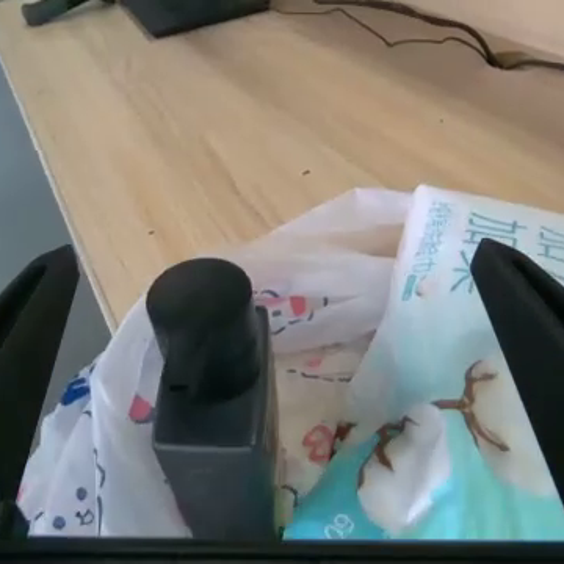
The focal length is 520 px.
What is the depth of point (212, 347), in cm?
13.0
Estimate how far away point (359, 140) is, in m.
0.46
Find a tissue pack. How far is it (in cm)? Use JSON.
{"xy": [425, 376], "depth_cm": 17.9}
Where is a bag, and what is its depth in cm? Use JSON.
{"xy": [94, 455], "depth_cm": 19.4}
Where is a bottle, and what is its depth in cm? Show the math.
Location: (207, 392)
Opposite edges: (157, 402), (274, 397)
Span in the image = √((274 − 157)² + (402 − 397)²) = 117 px
Actual span ≈ 3.2 cm
Distance = focal length × actual span / span in the image = 520 × 3.2 / 117 = 14.2 cm
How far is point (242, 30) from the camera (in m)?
0.68
